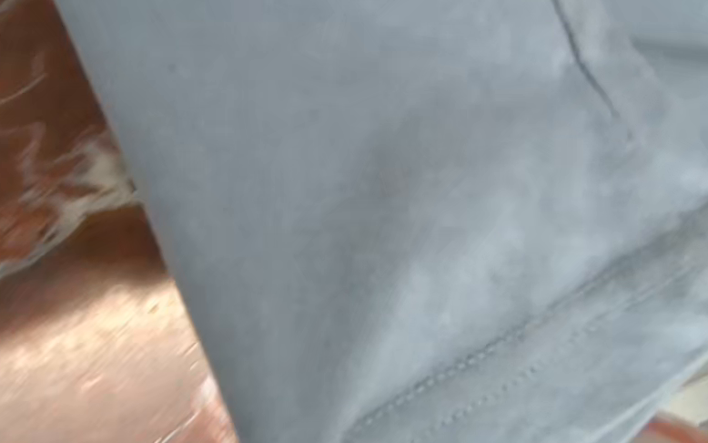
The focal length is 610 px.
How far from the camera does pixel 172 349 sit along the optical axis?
171 millimetres

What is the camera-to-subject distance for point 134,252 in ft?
0.525

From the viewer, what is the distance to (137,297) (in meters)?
0.163

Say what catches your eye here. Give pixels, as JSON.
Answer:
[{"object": "hem", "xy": [553, 391]}]

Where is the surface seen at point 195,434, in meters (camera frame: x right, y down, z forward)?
(-0.048, 0.058, 0.180)

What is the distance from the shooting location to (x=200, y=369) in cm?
17.7

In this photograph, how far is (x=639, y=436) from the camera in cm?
23.4

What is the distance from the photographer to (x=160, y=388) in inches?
6.76

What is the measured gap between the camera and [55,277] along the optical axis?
15.1 cm

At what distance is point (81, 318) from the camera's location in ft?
0.514
